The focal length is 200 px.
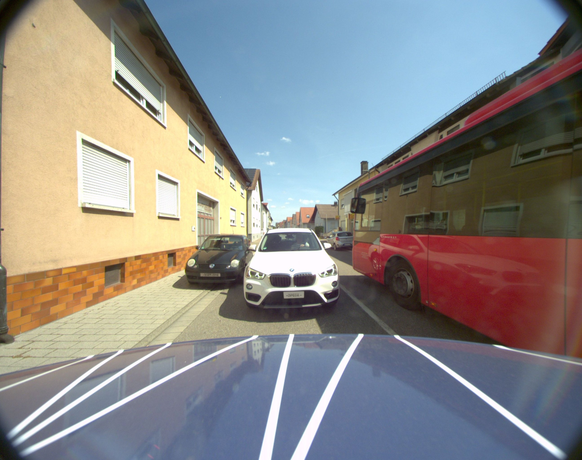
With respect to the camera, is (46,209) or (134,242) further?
(134,242)

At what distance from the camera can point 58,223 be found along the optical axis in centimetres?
352

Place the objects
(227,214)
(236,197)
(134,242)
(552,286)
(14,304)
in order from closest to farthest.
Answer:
1. (552,286)
2. (14,304)
3. (134,242)
4. (227,214)
5. (236,197)

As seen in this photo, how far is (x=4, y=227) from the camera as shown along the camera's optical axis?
2849 millimetres

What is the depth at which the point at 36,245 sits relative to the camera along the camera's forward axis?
126 inches

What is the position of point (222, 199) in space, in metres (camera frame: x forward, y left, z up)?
(13.33, 4.54, 2.14)

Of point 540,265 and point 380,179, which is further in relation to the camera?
point 380,179

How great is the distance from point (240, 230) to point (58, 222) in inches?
614

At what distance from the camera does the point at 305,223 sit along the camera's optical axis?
208ft

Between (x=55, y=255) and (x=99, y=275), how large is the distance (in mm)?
886

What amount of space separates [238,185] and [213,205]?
6.64 meters

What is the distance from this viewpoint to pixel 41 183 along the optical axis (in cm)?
328

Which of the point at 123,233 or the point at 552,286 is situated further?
the point at 123,233

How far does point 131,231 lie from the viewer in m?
5.25

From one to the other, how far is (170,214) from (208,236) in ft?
14.8

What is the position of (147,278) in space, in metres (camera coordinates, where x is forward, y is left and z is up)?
(5.76, 4.07, -1.31)

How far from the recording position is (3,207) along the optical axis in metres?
2.84

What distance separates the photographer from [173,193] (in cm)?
742

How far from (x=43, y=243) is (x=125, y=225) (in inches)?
69.8

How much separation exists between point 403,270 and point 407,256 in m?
0.66

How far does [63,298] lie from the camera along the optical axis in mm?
3517

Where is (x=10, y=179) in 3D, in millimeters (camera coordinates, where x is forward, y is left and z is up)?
(2910, 4006, 755)

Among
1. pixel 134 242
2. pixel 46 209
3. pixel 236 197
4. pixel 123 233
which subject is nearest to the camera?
pixel 46 209
